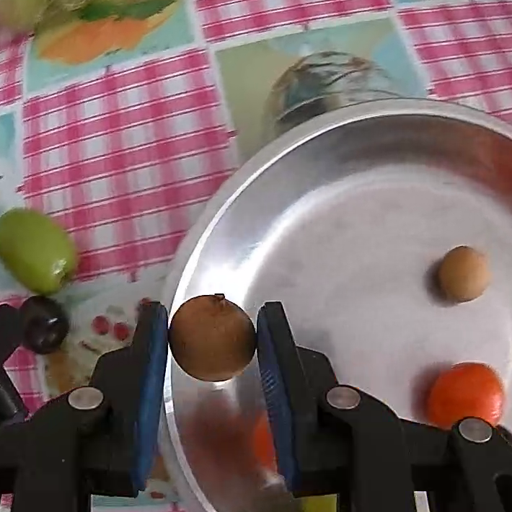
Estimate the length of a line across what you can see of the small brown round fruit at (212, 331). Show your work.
True size: about 2.6 cm
Opposite edges: (212, 294), (212, 382)
Apparent size = 382 - 294 = 88 px
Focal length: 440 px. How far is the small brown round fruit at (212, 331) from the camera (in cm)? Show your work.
Distance = focal length * true size / apparent size = 440 * 2.6 / 88 = 13.0 cm
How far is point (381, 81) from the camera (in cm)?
23.5
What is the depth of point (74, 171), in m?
0.25
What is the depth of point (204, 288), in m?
0.19
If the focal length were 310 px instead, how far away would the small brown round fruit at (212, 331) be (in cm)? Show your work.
Distance = focal length * true size / apparent size = 310 * 2.6 / 88 = 9.2 cm
